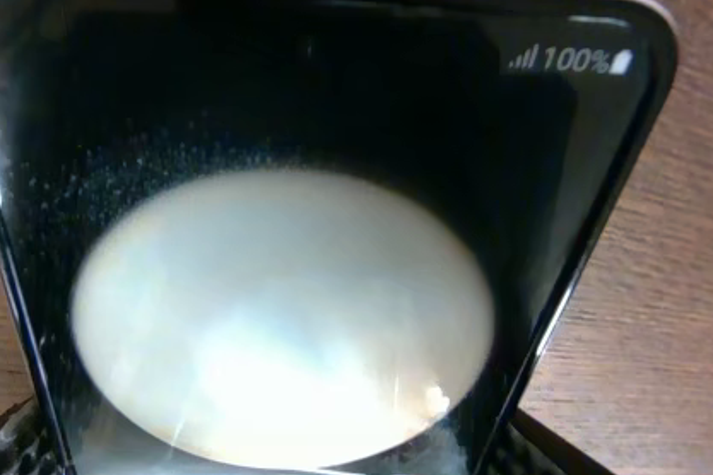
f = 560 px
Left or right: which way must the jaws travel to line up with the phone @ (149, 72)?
Left.
